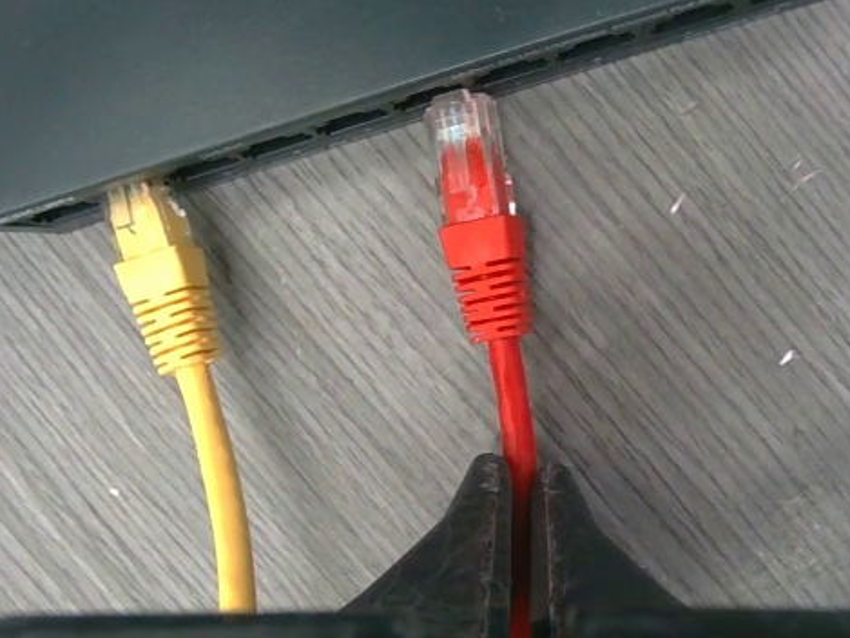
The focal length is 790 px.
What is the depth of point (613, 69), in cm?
14.1
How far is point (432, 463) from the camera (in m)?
0.156
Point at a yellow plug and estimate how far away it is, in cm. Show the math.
Position in the image: (164, 276)
Edges: (135, 184), (253, 563)
Apparent span = sqrt((253 - 135)^2 + (563 - 184)^2) = 397 px
True span ≈ 7.0 cm
Distance = focal length * true span / apparent span = 790 * 7.0 / 397 = 13.9 cm
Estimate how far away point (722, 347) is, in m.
0.145
